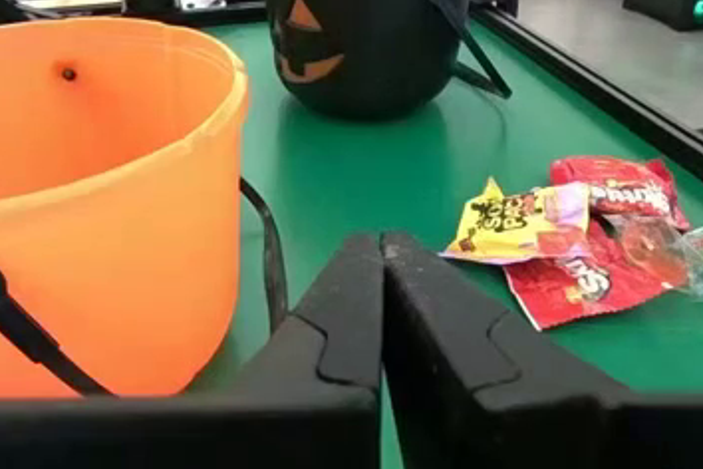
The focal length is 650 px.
Seen from the camera, does reaching the yellow packet @ column 517, row 229 from its left put the hand between the red packet @ column 632, row 185 and the yellow packet @ column 517, row 229? Return JSON.
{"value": "no"}
Which direction, right or left, is a sideways-moving arm going if it passes over the red packet @ column 632, row 185 before the yellow packet @ column 517, row 229? Return JSON.
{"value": "left"}
